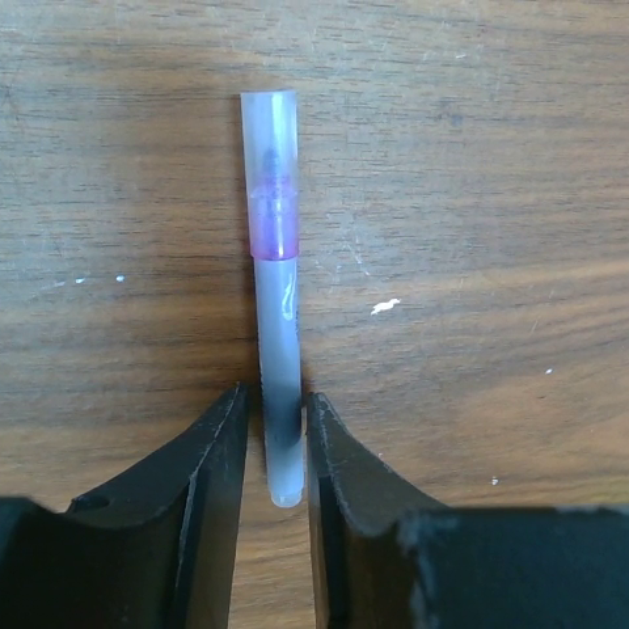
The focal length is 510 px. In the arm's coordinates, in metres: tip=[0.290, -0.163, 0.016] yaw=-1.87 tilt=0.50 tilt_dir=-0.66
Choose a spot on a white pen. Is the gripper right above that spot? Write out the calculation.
White pen: pixel (270, 112)
Where the gripper would land: (274, 403)
Error right in the image ≈ -0.001 m
Error up in the image ≈ 0.078 m
Image right, in the arm's axes = (cos(yaw), sin(yaw)) = (cos(-1.87), sin(-1.87)) = (-0.295, -0.956)
Image up, in the arm's axes = (-sin(yaw), cos(yaw)) = (0.956, -0.295)
Move = error right * image right + error up * image up = -0.001 * (-0.295, -0.956) + 0.078 * (0.956, -0.295) = (0.075, -0.022) m
Goal = tip + move = (0.290, -0.163) + (0.075, -0.022) = (0.365, -0.185) m
Distance to move = sqrt(0.075^2 + (-0.022)^2) = 0.078 m
Lined up (within 0.02 m)? 0.078 >= 0.02, so no
